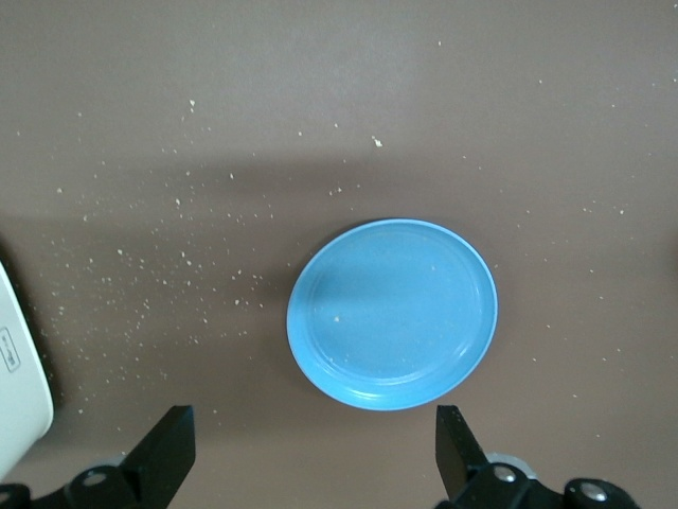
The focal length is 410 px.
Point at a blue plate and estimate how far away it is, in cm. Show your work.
Location: (392, 314)
Edges: (287, 315), (497, 315)
Size in pixels = 497 - 287 = 210 px
True size ≈ 19.8 cm
Distance = focal length × true size / size in pixels = 410 × 19.8 / 210 = 38.7 cm
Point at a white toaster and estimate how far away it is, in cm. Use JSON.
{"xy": [16, 371], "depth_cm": 34.0}
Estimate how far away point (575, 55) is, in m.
0.35
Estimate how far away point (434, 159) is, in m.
0.36
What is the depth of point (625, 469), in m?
0.51
